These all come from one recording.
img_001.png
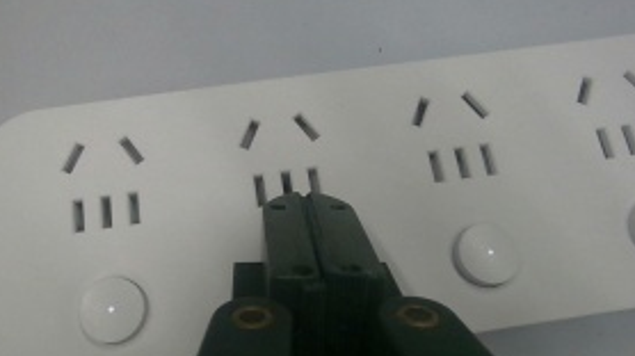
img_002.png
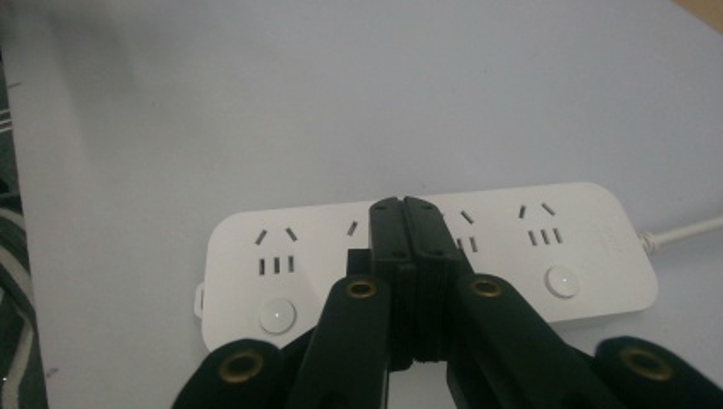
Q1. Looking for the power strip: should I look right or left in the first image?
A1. left

